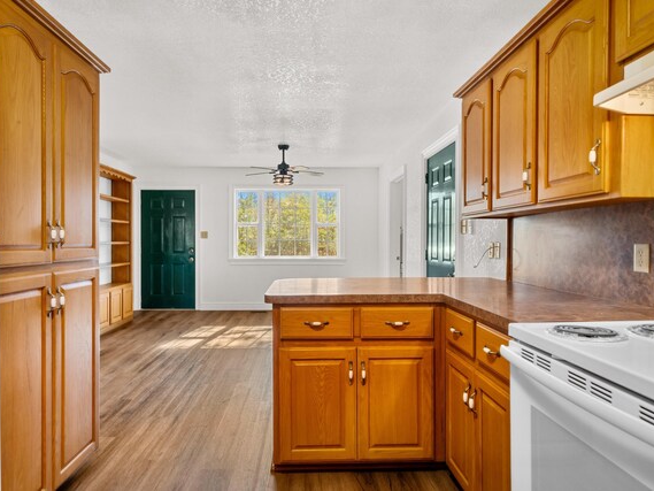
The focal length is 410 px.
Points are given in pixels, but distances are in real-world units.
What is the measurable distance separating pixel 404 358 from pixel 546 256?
99 cm

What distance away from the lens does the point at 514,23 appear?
7.87 ft

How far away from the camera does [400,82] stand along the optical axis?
10.6 feet

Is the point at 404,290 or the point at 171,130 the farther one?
the point at 171,130

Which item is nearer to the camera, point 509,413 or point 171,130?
point 509,413

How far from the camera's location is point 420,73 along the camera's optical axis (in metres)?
3.08

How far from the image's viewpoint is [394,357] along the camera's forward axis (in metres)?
2.05

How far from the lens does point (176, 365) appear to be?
3.88 meters

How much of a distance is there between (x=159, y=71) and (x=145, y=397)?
2427 mm

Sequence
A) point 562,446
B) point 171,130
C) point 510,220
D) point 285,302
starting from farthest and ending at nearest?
point 171,130 > point 510,220 > point 285,302 > point 562,446

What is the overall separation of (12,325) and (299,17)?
2.03m

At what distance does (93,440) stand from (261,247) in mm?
4955

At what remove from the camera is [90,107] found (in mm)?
2019

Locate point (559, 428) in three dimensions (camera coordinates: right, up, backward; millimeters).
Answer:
(576, -454, -1044)

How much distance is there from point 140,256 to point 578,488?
689 centimetres

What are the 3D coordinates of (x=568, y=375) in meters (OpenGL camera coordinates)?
(0.58, -0.31, -1.02)

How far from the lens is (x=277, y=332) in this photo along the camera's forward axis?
6.67 feet

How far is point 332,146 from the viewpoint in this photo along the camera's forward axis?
5.46 m

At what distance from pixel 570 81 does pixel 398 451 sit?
180cm

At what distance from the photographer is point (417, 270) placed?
186 inches

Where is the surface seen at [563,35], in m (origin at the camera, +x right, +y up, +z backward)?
(0.92, 0.82, -1.64)

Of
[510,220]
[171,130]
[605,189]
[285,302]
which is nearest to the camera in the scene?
[605,189]

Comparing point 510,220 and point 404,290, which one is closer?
point 404,290
